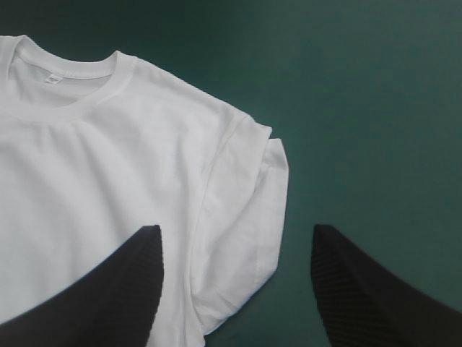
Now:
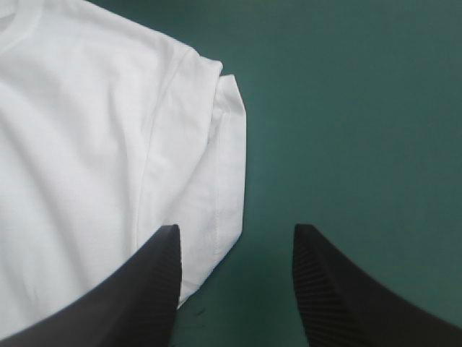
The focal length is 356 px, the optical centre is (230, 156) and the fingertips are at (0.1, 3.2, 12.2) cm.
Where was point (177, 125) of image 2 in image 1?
[231, 173]
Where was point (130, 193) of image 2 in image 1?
[188, 223]
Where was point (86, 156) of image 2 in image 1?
[155, 190]
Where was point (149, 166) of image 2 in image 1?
[205, 203]
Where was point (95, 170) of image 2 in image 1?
[161, 202]
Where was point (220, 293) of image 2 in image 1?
[255, 318]
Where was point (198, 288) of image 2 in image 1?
[237, 311]
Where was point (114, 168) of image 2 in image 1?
[177, 202]
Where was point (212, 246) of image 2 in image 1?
[252, 275]
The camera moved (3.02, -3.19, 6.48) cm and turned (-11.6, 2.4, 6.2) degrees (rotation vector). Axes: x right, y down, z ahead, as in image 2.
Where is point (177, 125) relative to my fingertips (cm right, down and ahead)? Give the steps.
Match in image 1: (231, 173)
Lens distortion: small
With the camera's turn undone = (231, 173) rotated by (11.6, -2.4, -6.2) degrees = (214, 101)
Shift in x = 214 - 177 = 37 px
Pixels from centre = 214 - 230 = -16 px
Depth = (focal length * move right - pixels from centre * move ahead) / shift = (356 * 3.02 - (-16) * 6.48) / 37 = (1075.12 - (-103.68)) / 37 = 1178.8 / 37 = 31.9 cm
Right of the camera = (x - centre x) * depth / focal length = (177 - 230) * 31.9 / 356 = -4.7 cm
Down from the camera = (y - centre y) * depth / focal length = (125 - 156) * 31.9 / 356 = -2.8 cm
From the fingertips = (right, down, depth) - fingertips = (-4.7, -2.8, 31.9) - (0.1, 3.2, 12.2) = (-4.8, -6.0, 19.7) cm
Between the fingers? no
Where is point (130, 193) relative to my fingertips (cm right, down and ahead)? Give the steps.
Match in image 1: (188, 223)
Lens distortion: small
With the camera's turn undone = (188, 223) rotated by (11.6, -2.4, -6.2) degrees = (177, 155)
Shift in x = 177 - 130 = 47 px
Pixels from centre = 177 - 230 = -53 px
Depth = (focal length * move right - pixels from centre * move ahead) / shift = (356 * 3.02 - (-53) * 6.48) / 47 = (1075.12 - (-343.44)) / 47 = 1418.56 / 47 = 30.2 cm
Right of the camera = (x - centre x) * depth / focal length = (130 - 230) * 30.2 / 356 = -8.5 cm
Down from the camera = (y - centre y) * depth / focal length = (193 - 156) * 30.2 / 356 = 3.1 cm
From the fingertips = (right, down, depth) - fingertips = (-8.5, 3.1, 30.2) - (0.1, 3.2, 12.2) = (-8.6, -0.1, 18.0) cm
Between the fingers? no
